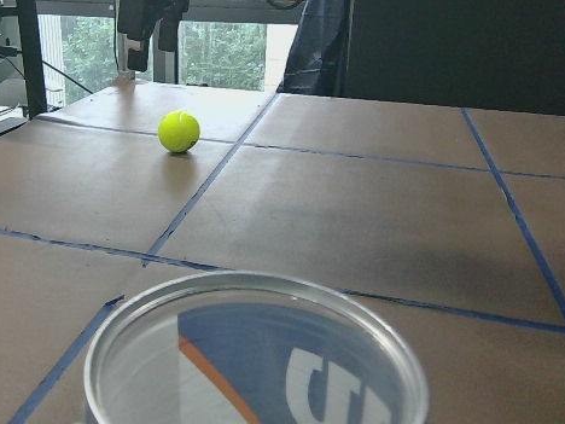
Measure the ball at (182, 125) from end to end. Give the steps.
Real size ≈ 6.7 cm
Opposite edges: (163, 145), (193, 115)
Apparent size = √((193 − 163)² + (145 − 115)²) = 42 px
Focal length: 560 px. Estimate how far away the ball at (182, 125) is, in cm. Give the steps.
Depth = focal length × real size / apparent size = 560 × 6.7 / 42 = 89.3 cm
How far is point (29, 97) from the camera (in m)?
1.232
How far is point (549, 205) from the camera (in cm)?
73.2
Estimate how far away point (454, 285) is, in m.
0.546
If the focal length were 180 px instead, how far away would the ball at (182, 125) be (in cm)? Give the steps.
Depth = focal length × real size / apparent size = 180 × 6.7 / 42 = 28.7 cm
